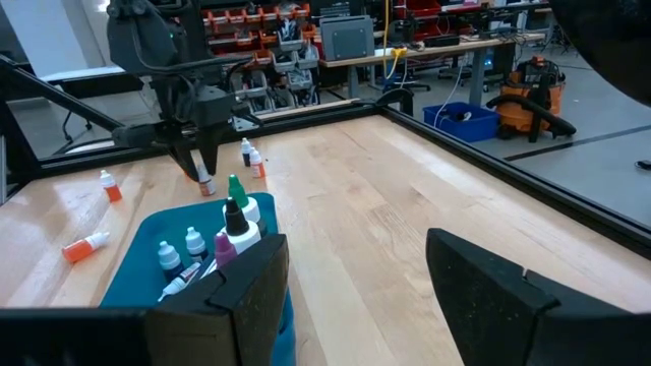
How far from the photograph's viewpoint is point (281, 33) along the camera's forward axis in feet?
6.695

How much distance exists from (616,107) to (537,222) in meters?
3.569

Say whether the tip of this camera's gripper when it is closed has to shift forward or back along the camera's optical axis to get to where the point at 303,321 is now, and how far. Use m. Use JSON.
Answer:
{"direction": "forward", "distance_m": 0.166}

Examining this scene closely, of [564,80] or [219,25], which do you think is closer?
[219,25]

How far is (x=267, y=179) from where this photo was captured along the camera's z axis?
519mm

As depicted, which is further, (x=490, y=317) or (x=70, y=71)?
(x=70, y=71)

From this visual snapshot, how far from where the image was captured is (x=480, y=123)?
2498 millimetres

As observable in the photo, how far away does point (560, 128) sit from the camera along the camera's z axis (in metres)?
2.430

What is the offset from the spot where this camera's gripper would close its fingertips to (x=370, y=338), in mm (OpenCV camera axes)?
(23, 102, 146)

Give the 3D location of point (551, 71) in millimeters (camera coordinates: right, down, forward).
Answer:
(1651, -829, 2393)

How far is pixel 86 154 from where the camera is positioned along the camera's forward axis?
65.4 cm

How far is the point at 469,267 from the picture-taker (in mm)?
78

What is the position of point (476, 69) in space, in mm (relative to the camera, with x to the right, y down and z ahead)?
(1304, -1005, 2860)

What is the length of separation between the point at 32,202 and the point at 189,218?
0.380m

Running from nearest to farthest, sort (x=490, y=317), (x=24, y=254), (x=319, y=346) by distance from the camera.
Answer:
(x=490, y=317) → (x=319, y=346) → (x=24, y=254)

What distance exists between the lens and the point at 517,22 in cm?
346.3

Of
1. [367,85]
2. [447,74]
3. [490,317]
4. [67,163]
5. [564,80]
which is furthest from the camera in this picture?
[447,74]

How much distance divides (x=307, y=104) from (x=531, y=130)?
1.688 metres

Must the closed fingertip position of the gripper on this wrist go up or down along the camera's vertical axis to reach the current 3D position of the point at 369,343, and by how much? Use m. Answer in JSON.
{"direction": "down", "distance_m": 0.104}

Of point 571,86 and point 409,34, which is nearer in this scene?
point 409,34

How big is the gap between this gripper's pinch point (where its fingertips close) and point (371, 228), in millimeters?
277

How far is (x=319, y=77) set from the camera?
2.339m

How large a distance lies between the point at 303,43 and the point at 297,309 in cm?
208.6

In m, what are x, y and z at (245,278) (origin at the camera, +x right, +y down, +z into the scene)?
(-0.017, 0.020, 0.069)

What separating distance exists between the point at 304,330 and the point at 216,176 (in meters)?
0.354

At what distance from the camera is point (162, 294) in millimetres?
292

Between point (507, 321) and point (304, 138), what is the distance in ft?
2.025
